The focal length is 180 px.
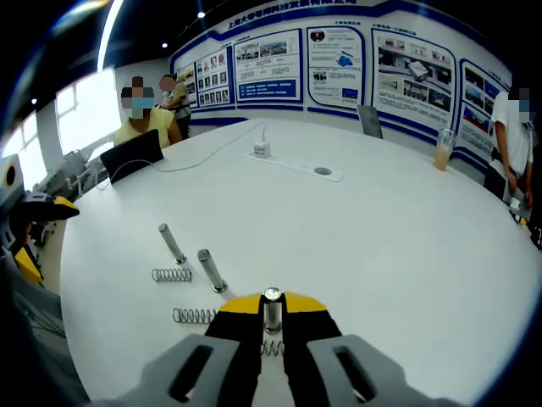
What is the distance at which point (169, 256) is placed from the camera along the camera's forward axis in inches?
8.11

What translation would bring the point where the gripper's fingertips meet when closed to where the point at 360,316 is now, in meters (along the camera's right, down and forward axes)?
(0.083, 0.045, 0.014)

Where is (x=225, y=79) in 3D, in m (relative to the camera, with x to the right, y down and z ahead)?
(-0.816, -2.208, 2.347)

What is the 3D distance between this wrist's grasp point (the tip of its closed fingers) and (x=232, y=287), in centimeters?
7.3

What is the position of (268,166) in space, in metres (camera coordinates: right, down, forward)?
(-0.012, -0.103, 0.420)

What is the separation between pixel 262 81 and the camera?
2050 mm

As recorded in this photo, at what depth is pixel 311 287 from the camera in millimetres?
173

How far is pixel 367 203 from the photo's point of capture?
29.2cm

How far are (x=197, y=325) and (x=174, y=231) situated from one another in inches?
6.20

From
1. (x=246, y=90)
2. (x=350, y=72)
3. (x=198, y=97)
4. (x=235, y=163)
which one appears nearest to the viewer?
(x=235, y=163)

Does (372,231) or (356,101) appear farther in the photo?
(356,101)

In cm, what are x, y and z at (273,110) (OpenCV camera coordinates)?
(0.1, -140.4, 225.3)

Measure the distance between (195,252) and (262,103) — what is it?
2.62 m

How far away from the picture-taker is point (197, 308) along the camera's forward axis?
153 millimetres

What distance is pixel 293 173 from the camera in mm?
389

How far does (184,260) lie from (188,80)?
4.30 metres

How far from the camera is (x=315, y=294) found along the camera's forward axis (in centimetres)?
16.6

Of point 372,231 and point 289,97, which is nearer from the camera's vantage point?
point 372,231

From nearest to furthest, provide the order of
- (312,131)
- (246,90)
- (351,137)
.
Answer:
(351,137) → (312,131) → (246,90)

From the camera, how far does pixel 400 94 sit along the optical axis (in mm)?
1187

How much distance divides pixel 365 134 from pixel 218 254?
0.97 meters

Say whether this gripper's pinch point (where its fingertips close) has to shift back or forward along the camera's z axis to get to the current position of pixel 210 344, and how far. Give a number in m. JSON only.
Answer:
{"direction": "back", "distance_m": 0.073}

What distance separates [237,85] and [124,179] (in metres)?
2.66

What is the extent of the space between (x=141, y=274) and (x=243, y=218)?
17.5 centimetres

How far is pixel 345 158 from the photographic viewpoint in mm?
470

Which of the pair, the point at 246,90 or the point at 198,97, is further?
the point at 198,97

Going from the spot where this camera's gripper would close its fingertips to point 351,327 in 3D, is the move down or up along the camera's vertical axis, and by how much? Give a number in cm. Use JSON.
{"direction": "down", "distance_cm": 5.2}
